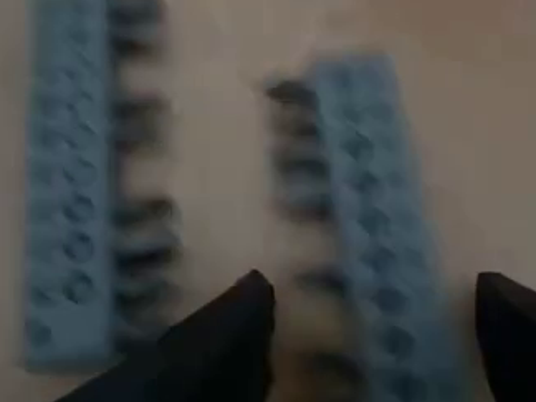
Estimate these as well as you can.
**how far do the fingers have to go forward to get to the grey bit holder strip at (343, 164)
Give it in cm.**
0.9 centimetres.

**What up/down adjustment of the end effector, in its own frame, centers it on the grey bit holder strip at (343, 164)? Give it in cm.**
2.6 centimetres up.

